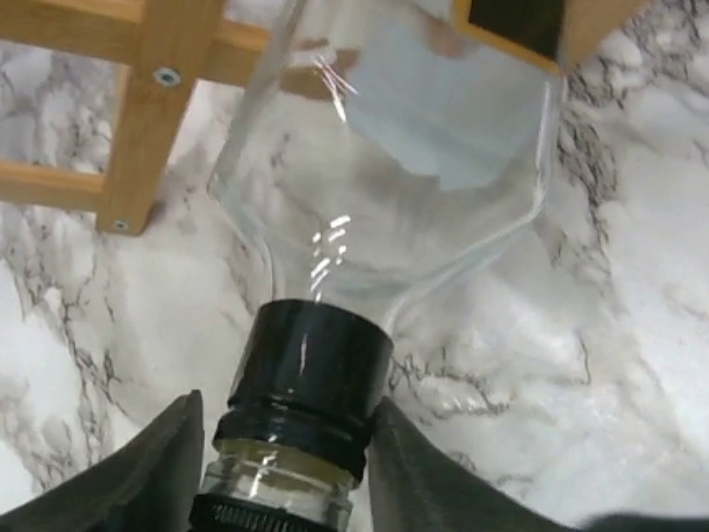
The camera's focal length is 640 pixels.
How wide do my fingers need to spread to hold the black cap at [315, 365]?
1.2 inches
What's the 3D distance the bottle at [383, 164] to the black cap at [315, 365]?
1.8 inches
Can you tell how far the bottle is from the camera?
5.4 inches
